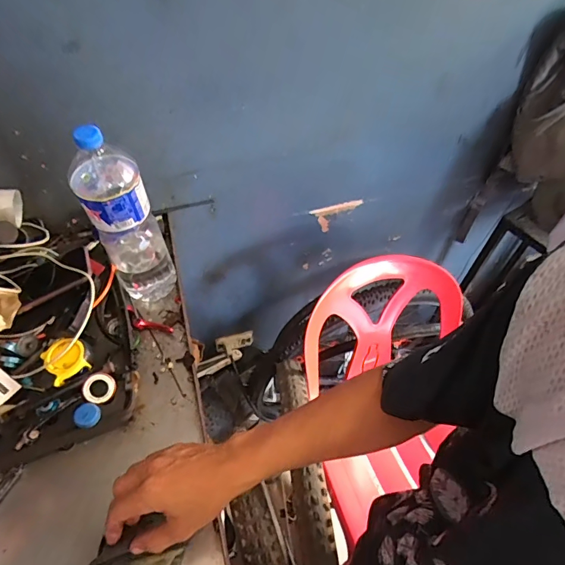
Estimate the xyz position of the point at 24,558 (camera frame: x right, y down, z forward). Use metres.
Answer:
(-0.309, 0.330, 0.491)

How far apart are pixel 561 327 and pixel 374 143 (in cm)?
68.5

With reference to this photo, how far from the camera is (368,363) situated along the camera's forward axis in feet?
3.293

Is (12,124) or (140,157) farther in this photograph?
(140,157)

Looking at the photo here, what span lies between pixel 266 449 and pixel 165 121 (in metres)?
0.558

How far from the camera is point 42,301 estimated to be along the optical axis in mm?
607

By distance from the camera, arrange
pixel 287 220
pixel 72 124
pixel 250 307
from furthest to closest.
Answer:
pixel 250 307, pixel 287 220, pixel 72 124

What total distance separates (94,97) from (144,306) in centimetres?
33.8

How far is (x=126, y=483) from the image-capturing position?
43.5cm

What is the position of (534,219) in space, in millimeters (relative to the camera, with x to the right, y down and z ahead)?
(643, -160, 1048)

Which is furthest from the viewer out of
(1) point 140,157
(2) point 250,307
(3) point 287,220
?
(2) point 250,307

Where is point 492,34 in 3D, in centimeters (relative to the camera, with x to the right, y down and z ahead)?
(34.6, -40.8, 67.7)

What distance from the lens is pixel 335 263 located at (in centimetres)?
113.7

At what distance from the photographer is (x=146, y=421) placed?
0.582 m

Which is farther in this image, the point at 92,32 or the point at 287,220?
the point at 287,220

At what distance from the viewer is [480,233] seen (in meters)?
1.212

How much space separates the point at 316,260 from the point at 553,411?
899 mm

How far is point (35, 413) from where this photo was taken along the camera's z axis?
531mm

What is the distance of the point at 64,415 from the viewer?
54.2 cm

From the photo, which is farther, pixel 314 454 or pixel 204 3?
pixel 204 3

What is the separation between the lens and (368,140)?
2.640 ft

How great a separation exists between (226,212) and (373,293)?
437mm

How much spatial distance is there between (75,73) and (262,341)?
91.3 cm
